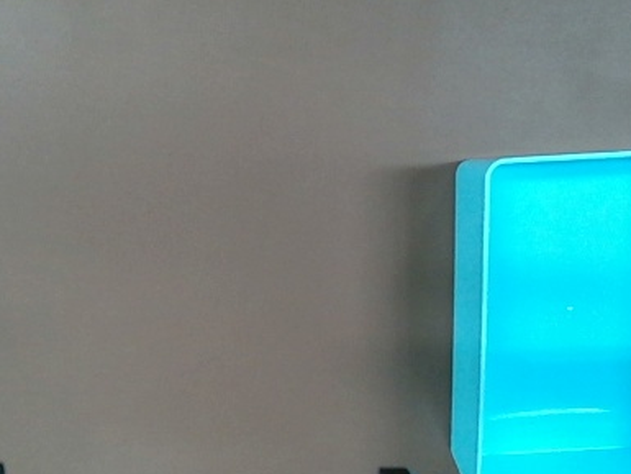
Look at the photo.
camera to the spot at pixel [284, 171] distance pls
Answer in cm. approximately 58.3 cm
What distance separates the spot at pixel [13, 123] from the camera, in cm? approximately 54.6 cm
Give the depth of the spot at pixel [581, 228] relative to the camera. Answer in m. approximately 0.625 m
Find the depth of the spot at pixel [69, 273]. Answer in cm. approximately 58.0 cm
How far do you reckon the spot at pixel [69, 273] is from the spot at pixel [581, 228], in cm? approximately 48.4 cm
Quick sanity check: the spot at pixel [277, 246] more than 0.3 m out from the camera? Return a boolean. true
